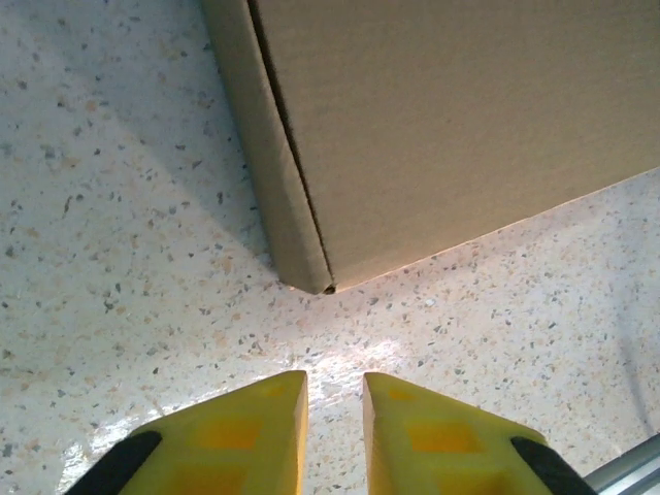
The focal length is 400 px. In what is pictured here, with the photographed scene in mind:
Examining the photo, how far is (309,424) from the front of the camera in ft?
0.54

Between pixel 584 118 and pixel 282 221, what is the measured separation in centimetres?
12.9

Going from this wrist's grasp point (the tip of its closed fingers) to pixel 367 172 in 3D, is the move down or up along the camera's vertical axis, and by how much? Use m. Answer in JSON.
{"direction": "up", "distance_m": 0.057}

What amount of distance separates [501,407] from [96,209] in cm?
20.6

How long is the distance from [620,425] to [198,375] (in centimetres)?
25.9

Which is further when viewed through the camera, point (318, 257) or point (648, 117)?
point (648, 117)

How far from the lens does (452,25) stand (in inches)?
5.23

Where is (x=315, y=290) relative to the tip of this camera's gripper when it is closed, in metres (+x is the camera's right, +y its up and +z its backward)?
(-0.006, 0.021, -0.028)

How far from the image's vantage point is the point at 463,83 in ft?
0.45

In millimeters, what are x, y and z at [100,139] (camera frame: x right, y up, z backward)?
(-75, 35, -131)

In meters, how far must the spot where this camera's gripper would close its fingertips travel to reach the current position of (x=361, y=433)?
0.09

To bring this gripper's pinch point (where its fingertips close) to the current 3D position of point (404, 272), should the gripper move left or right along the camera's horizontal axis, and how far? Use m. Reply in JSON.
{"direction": "right", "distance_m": 0.032}

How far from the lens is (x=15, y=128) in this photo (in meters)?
0.12

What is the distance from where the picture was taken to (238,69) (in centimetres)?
12.6

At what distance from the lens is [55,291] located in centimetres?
12.7

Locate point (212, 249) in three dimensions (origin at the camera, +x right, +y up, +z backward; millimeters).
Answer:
(-43, -1, -146)

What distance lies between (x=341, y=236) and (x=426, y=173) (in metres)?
0.04

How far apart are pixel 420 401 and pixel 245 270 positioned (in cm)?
9.3

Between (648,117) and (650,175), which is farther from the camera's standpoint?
(650,175)

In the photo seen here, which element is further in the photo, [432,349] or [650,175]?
[650,175]

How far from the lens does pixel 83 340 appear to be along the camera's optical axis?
0.428 ft

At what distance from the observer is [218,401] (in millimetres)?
74

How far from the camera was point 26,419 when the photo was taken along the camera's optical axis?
125 mm

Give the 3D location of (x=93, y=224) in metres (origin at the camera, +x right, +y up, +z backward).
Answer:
(-0.078, 0.007, -0.131)

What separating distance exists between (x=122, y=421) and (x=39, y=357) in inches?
1.33

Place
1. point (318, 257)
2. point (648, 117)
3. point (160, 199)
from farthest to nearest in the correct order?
point (648, 117) > point (160, 199) > point (318, 257)

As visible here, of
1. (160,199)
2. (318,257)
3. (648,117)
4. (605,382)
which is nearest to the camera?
(318,257)
